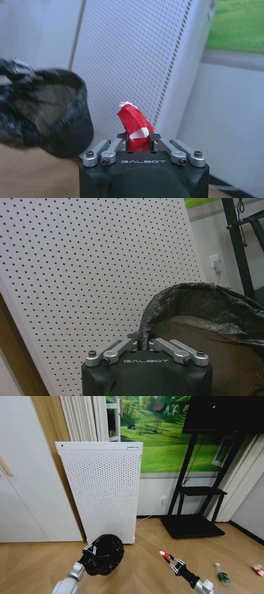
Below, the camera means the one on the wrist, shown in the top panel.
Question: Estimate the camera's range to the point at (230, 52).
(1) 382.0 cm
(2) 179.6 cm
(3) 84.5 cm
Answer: (3)

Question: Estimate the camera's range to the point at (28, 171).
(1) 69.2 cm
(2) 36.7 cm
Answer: (1)

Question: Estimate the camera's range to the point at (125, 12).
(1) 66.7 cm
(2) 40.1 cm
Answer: (1)

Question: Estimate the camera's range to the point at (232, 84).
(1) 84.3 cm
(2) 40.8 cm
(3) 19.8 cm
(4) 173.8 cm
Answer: (1)

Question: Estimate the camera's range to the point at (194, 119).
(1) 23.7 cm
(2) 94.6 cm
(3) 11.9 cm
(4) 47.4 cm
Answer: (2)

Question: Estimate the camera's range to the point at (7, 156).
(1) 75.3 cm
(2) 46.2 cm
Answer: (1)

